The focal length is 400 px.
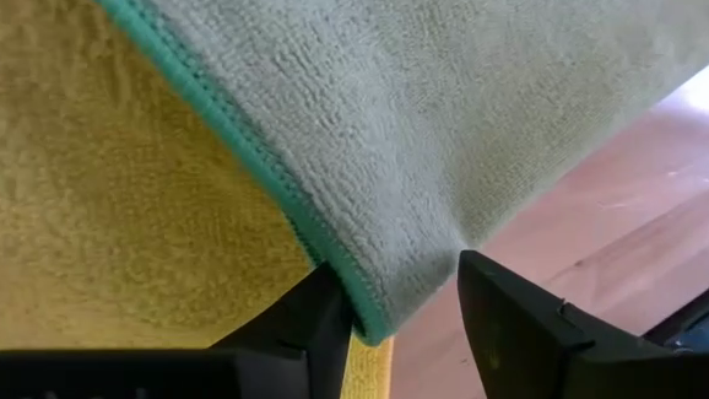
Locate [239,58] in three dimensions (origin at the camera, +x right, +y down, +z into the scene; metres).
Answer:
(-0.024, -0.029, 0.082)

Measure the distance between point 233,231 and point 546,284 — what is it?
0.147 m

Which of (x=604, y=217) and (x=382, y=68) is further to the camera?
(x=604, y=217)

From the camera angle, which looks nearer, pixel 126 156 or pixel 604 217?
pixel 126 156

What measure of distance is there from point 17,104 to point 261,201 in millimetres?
51

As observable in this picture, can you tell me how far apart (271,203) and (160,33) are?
45 millimetres

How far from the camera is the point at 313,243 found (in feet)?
0.315

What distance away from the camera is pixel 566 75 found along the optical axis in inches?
5.02

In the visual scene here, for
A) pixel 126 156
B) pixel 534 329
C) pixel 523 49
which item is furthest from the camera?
pixel 523 49

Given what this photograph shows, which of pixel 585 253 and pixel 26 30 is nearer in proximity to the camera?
pixel 26 30

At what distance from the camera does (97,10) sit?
0.074m

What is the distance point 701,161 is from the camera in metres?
0.207

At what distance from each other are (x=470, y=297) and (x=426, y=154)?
0.041m

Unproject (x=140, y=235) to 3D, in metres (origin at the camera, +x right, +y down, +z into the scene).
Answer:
(-0.049, 0.008, 0.092)

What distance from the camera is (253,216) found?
10.2cm

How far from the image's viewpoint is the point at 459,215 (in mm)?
119

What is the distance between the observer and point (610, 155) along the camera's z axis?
0.168m

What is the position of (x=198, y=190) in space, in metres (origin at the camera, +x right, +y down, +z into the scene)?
(-0.037, -0.002, 0.094)

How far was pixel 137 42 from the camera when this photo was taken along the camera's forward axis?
0.074m

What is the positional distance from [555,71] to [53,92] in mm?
133

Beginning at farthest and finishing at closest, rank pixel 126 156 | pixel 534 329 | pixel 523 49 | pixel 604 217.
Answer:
pixel 604 217, pixel 523 49, pixel 126 156, pixel 534 329

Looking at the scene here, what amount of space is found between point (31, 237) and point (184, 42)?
0.051m

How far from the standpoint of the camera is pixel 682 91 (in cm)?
17.5
